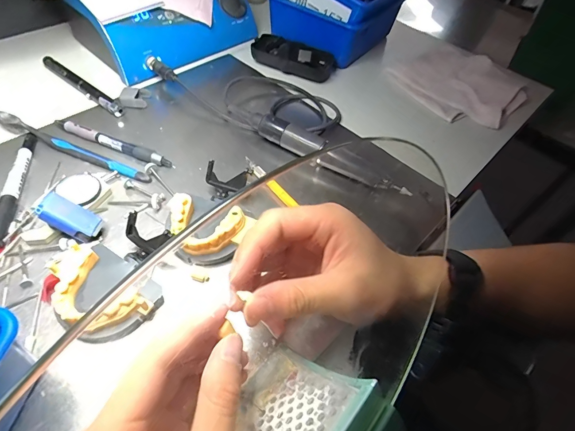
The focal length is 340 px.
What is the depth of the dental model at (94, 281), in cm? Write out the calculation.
Edge pixels: (52, 257), (139, 326)
Physical span across the line of sight: about 8.1 cm
Apparent span = sqrt((139 - 52)^2 + (326 - 257)^2) = 111 px
Depth = focal length * physical span / apparent span = 340 * 8.1 / 111 = 24.8 cm
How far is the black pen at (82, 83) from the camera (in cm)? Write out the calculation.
Edge pixels: (42, 59), (123, 114)
Physical span across the line of sight: about 11.9 cm
Apparent span = sqrt((123 - 42)^2 + (114 - 59)^2) = 98 px
Depth = focal length * physical span / apparent span = 340 * 11.9 / 98 = 41.3 cm
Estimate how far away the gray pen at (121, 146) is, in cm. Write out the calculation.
Edge pixels: (55, 123), (171, 164)
Physical span across the line of sight: about 13.0 cm
Apparent span = sqrt((171 - 55)^2 + (164 - 123)^2) = 123 px
Depth = focal length * physical span / apparent span = 340 * 13.0 / 123 = 35.9 cm
